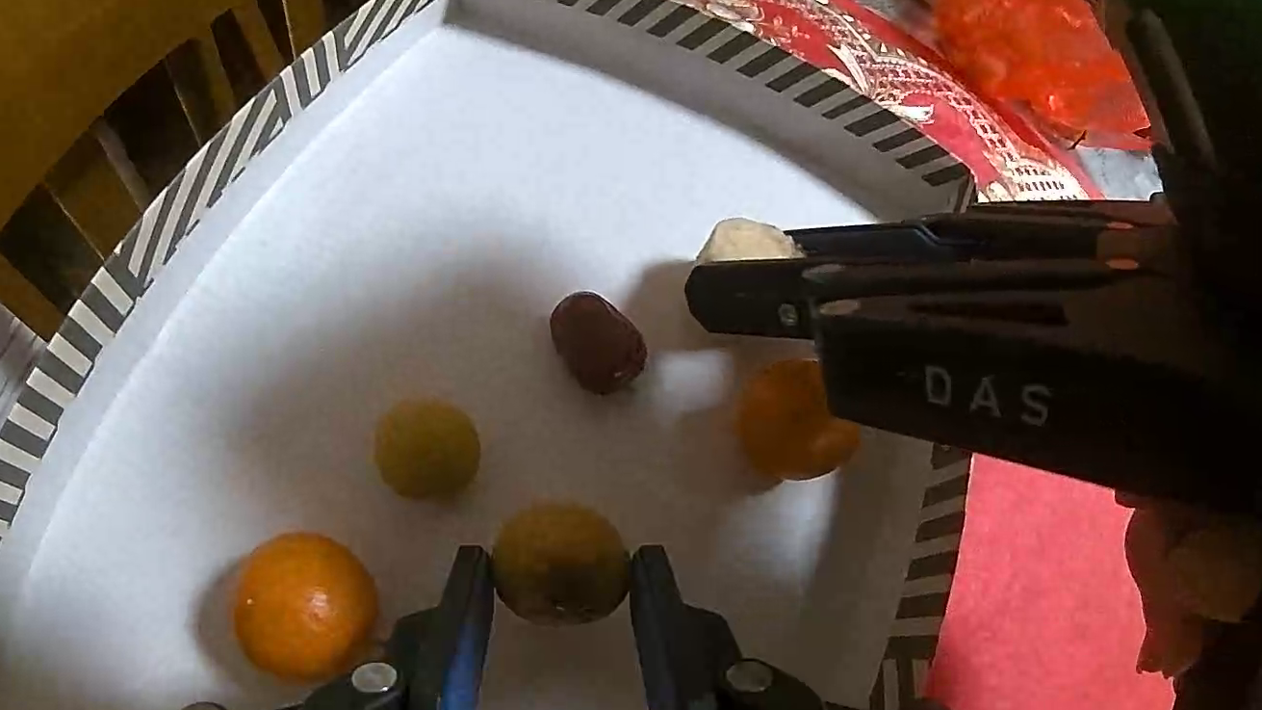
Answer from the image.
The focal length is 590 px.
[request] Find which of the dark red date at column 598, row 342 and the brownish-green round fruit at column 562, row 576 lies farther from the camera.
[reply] dark red date
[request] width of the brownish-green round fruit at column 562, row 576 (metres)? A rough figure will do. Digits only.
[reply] 0.03
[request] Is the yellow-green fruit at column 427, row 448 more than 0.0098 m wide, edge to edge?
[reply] yes
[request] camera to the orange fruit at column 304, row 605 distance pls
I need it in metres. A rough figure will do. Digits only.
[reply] 0.10
